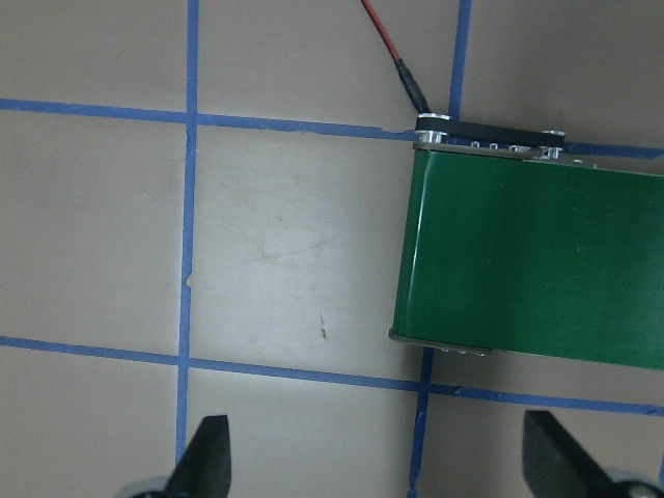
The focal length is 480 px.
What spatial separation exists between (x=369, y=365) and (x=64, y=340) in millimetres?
311

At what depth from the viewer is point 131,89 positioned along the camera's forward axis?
17.48 inches

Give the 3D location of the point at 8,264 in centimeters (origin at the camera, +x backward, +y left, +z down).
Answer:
(-48.0, 32.6, 1.3)

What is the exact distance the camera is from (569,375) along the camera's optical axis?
45.8cm

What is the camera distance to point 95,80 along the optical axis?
445mm

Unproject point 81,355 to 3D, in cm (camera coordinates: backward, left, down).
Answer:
(-49.1, 25.9, 10.7)

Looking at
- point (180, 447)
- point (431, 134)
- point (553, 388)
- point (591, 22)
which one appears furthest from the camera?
point (180, 447)

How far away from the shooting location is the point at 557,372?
1.504 feet

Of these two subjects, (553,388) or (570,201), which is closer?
(570,201)

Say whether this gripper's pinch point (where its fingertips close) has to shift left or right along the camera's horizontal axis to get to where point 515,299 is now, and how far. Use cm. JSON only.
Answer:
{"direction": "right", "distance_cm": 12.9}

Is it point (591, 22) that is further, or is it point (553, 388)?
point (553, 388)

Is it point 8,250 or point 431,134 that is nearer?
point 431,134

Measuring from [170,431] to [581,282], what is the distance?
0.415 metres

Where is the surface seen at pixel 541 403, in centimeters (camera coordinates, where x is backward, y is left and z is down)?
(-46.4, -19.9, 14.7)

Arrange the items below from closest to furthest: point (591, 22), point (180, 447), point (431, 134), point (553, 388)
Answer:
point (431, 134) < point (591, 22) < point (553, 388) < point (180, 447)

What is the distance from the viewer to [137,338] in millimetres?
484

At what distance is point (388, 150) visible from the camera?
0.438 m

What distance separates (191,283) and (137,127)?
6.13 inches

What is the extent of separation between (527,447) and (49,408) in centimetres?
51.9

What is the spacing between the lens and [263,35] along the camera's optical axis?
42.9 centimetres

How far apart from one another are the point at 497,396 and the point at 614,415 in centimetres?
11.3

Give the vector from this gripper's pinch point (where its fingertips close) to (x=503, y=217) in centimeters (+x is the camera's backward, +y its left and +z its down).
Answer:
(-21.1, -11.8, -8.3)

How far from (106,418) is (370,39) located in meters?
0.457

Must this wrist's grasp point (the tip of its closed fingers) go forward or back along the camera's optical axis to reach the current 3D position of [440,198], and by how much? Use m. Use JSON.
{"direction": "forward", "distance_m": 0.211}

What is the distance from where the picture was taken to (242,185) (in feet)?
1.482

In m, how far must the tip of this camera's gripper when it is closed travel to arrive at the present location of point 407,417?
0.340

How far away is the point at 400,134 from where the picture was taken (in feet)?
1.425
